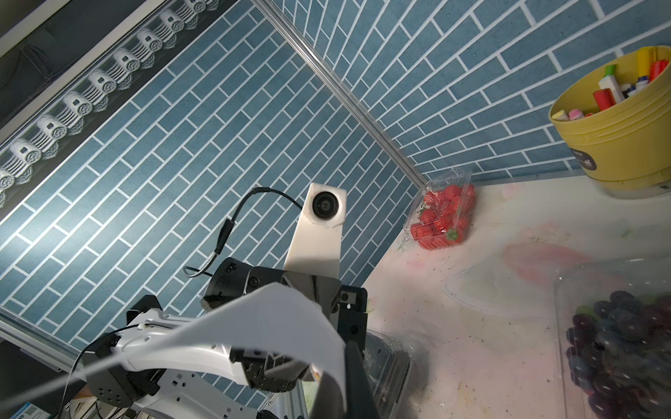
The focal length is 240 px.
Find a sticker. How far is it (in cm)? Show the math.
Pixel: (585, 160)
Edge pixels: (576, 149), (593, 169)
Apparent size = √((593 - 576)² + (169 - 149)²) = 26 px
Physical size ≈ 3.8 cm
Distance from the camera = focal length · physical size / apparent size = 240 · 3.8 / 26 = 35.1 cm
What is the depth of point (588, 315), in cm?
25.0
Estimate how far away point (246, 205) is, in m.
0.704
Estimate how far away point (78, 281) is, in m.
0.596
